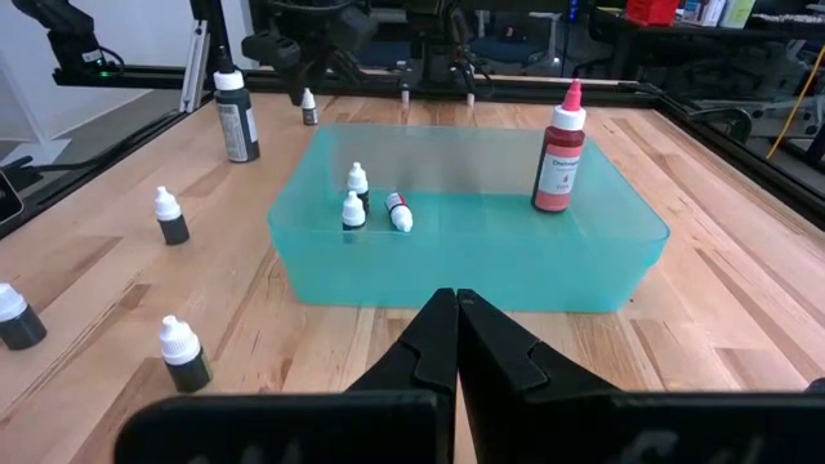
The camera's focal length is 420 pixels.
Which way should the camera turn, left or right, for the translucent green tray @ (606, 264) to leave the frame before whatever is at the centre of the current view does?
left
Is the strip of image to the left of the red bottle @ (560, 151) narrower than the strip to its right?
no
